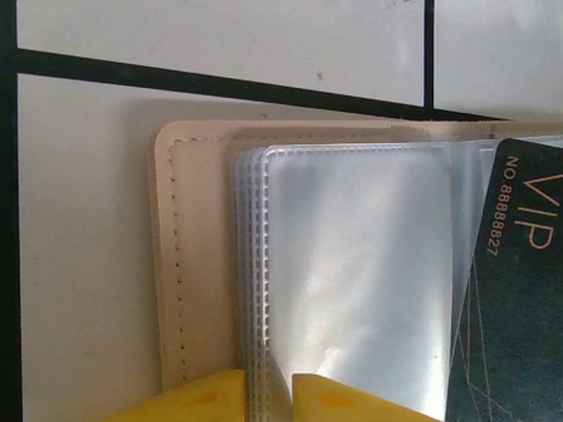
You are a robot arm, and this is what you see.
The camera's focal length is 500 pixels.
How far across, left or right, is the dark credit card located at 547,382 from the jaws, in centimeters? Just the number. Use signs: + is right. 7.0
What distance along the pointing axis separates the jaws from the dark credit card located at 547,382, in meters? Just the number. 0.023
